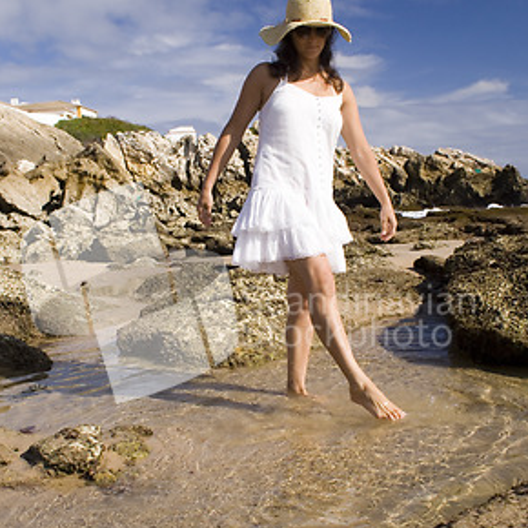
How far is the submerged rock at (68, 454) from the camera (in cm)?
277.7
